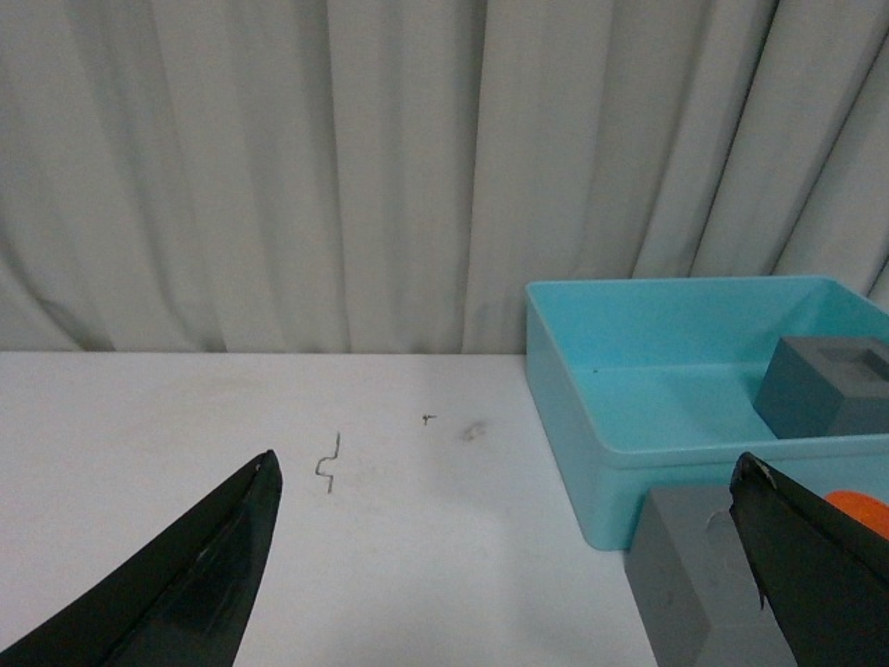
- What is the projected distance from the fingertips to the cube at (x=695, y=575) along the approach direction? No need to be exact.
- 0.11 metres
- lateral/vertical alignment correction for the cube at (x=695, y=575)
No need to be exact.
- 0.12 metres to the right and 0.18 metres down
